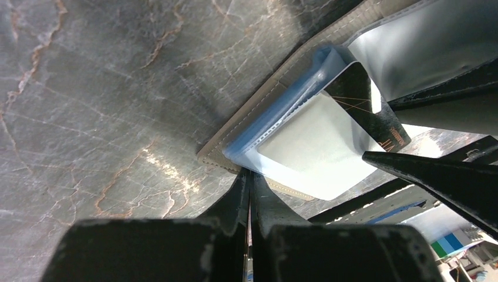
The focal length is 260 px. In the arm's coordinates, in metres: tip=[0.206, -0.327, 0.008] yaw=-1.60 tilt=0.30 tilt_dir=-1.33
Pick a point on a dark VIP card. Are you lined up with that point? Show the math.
Dark VIP card: pixel (352, 89)
Going straight down, the gripper lands at: (248, 169)
Error right in the picture ≈ 0.042 m
Error up in the picture ≈ 0.058 m
Picture right, in the arm's axes = (cos(yaw), sin(yaw)) = (cos(-1.60), sin(-1.60)) = (-0.029, -1.000)
Picture up, in the arm's axes = (-sin(yaw), cos(yaw)) = (1.000, -0.029)
Move = error right × picture right + error up × picture up = 0.042 × (-0.029, -1.000) + 0.058 × (1.000, -0.029) = (0.057, -0.044) m
New position = tip + move = (0.206, -0.327) + (0.057, -0.044) = (0.263, -0.371) m
Length of the move = √(0.057² + (-0.044)²) = 0.072 m
Lined up (within 0.02 m)? 0.072 ≥ 0.02, so no
